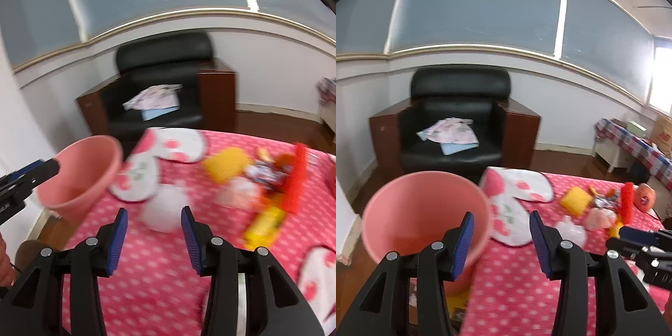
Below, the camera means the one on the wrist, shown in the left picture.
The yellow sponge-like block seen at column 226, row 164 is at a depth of 0.259 m.
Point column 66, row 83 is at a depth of 1.016 m.
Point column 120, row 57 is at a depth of 1.046 m.
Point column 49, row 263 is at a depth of 0.049 m.
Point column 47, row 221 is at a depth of 0.820 m.
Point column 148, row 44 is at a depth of 0.979 m.
